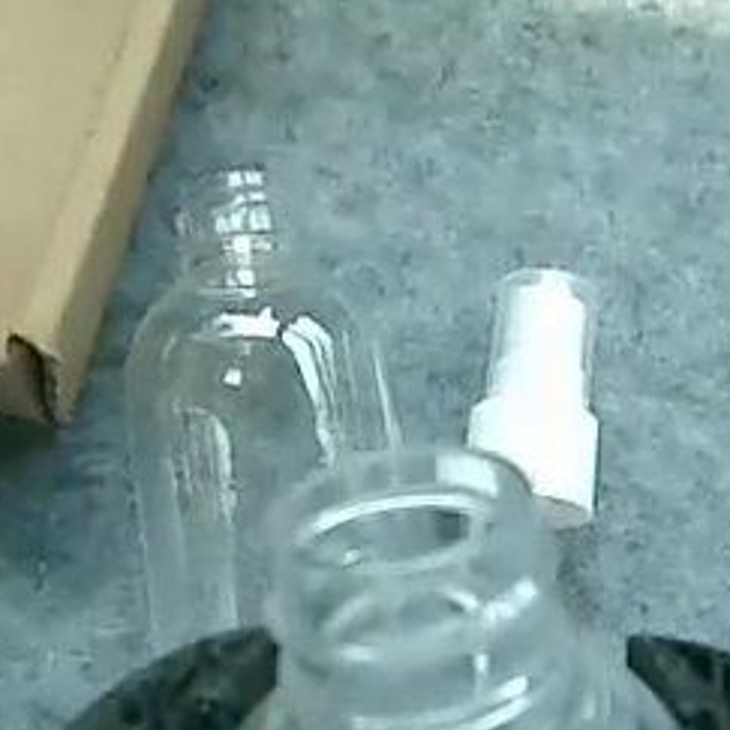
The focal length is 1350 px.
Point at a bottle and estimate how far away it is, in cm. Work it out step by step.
Pixel: (253, 374)
Endpoints: (129, 417), (385, 386)
Apparent span = sqrt((385 - 129)^2 + (417 - 386)^2) = 258 px
True span ≈ 4.3 cm
Distance = focal length * true span / apparent span = 1350 * 4.3 / 258 = 22.5 cm
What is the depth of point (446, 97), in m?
0.26
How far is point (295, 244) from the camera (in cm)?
24.2
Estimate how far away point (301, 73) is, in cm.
25.2
